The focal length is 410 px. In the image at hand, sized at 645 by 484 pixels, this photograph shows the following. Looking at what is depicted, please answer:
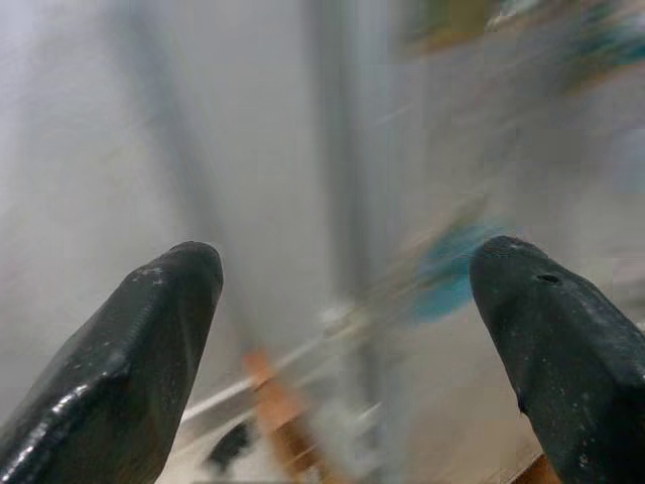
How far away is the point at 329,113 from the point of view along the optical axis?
24.5 cm

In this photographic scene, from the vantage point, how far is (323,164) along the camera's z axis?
277 millimetres

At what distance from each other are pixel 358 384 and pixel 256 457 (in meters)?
0.56

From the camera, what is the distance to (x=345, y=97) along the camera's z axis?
22.3cm

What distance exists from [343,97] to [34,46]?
1.465 ft

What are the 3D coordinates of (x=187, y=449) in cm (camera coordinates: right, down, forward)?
(-28.7, 42.8, 83.8)

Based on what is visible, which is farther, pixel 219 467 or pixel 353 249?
pixel 219 467

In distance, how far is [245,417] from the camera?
2.917 feet

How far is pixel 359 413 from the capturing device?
1.397 feet

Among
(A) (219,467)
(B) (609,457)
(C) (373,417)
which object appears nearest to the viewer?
(B) (609,457)

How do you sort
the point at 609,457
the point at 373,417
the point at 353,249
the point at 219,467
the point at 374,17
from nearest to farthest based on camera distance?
1. the point at 609,457
2. the point at 374,17
3. the point at 353,249
4. the point at 373,417
5. the point at 219,467

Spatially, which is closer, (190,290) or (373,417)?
(190,290)

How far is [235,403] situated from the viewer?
2.986 feet

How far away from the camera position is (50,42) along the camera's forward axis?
1.555 ft

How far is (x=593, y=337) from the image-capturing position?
62mm

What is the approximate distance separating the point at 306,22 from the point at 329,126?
58mm

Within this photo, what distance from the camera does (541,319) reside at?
0.237ft

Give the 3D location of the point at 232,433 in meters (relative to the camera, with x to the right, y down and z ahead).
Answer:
(-0.202, 0.409, 0.870)

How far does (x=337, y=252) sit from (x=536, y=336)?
0.24 m

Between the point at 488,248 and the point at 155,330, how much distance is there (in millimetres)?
75

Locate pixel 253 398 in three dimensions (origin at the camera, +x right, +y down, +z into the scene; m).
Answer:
(-0.165, 0.352, 0.913)

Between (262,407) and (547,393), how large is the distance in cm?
79.5
